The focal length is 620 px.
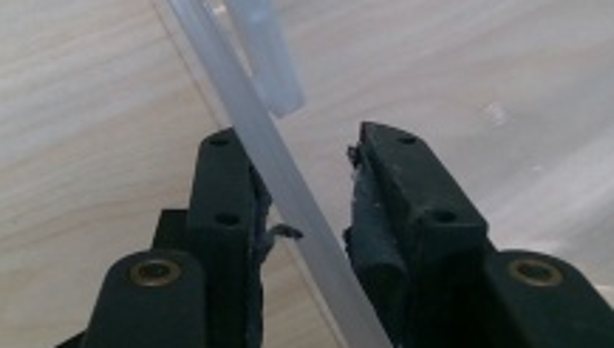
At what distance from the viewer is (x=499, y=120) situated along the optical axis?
0.190 metres

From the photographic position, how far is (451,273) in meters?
0.081

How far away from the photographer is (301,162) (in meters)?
0.182

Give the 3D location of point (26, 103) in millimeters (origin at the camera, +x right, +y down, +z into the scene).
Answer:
(-84, -21, 177)

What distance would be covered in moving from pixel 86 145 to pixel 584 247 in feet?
0.488

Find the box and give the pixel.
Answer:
(278, 159)

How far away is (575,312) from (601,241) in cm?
13.0

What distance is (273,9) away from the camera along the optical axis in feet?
0.618

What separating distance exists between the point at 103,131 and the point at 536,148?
0.129 m

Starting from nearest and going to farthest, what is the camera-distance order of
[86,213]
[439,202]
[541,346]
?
[541,346] < [439,202] < [86,213]

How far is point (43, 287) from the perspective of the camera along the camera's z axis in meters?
0.170

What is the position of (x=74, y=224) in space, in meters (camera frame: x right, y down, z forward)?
(-0.067, 0.015, 0.173)

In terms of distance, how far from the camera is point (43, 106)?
0.582 ft

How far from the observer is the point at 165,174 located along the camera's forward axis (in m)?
0.178

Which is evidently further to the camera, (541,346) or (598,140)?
(598,140)

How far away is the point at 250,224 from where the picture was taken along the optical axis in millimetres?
82

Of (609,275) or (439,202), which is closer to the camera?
(439,202)
